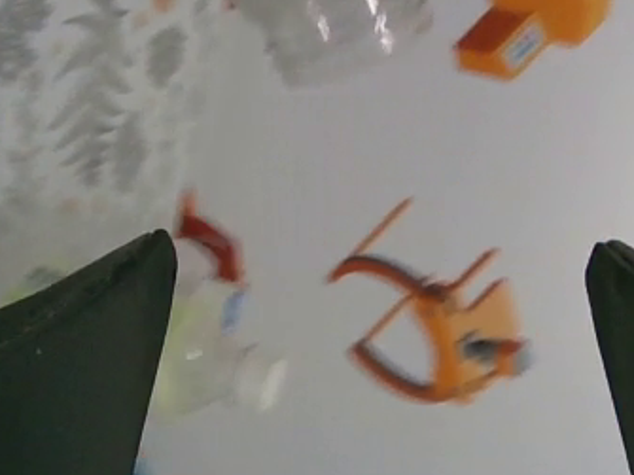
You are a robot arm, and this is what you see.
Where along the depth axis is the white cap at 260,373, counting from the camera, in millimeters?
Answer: Looking through the camera, the white cap at 260,373 is about 377 millimeters away.
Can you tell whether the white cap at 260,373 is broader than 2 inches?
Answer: no
